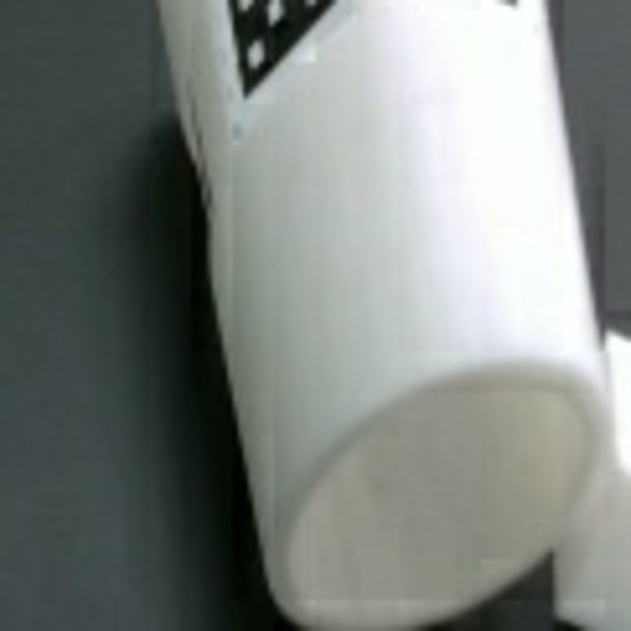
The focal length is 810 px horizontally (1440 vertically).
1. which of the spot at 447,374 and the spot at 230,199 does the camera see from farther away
The spot at 230,199.
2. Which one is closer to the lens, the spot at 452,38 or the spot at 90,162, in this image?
The spot at 452,38 is in front.
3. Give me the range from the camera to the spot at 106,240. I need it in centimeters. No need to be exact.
The depth is 20 centimeters.
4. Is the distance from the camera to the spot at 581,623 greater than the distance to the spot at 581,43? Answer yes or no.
no
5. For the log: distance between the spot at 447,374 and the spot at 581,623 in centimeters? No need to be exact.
Estimated: 8 centimeters.
